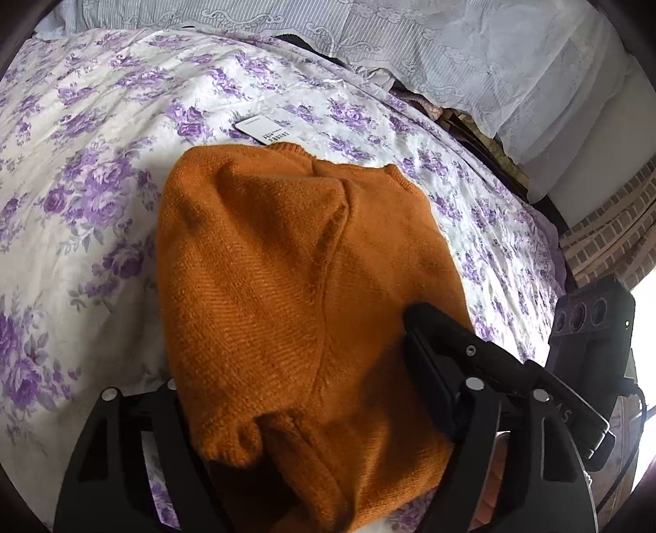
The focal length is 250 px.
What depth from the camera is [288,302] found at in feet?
0.299

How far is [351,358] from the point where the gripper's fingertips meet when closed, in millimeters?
38

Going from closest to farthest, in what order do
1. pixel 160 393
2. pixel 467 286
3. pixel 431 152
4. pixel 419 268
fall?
pixel 160 393, pixel 419 268, pixel 467 286, pixel 431 152

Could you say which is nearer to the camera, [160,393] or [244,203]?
[160,393]

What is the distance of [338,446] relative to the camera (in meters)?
0.073

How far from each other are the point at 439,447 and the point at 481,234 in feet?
1.214

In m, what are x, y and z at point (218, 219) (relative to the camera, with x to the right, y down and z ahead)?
(-0.042, -0.020, 0.092)

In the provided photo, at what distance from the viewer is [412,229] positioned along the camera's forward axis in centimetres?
14.0

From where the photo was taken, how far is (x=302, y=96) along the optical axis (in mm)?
282

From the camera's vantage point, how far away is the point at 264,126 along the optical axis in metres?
0.211

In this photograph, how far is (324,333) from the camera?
0.093m

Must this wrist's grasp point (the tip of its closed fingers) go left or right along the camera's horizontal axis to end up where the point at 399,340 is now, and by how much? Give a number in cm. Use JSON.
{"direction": "right", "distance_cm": 3.3}

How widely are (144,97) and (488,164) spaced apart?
2.591ft

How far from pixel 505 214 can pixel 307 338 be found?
0.591m

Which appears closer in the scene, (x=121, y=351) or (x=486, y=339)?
(x=121, y=351)

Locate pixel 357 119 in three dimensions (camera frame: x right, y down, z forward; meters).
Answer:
(0.048, -0.221, 0.324)

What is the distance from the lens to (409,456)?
77 mm

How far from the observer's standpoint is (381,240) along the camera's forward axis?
4.82 inches

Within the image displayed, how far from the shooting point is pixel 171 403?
6.3 cm

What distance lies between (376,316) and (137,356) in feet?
0.337

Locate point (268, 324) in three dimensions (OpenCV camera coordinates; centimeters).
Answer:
(-1.9, 1.9, 8.4)

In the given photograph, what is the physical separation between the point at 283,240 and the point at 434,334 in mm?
78

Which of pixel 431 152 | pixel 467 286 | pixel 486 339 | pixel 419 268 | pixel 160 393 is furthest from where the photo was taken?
pixel 431 152

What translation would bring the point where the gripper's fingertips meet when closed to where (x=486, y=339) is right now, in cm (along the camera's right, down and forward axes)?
(15.6, 3.3, 7.1)

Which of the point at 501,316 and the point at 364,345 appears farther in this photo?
the point at 501,316

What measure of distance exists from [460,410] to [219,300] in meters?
0.092

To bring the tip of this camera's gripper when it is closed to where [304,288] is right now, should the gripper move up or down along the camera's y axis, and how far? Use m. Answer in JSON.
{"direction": "up", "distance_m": 0.028}
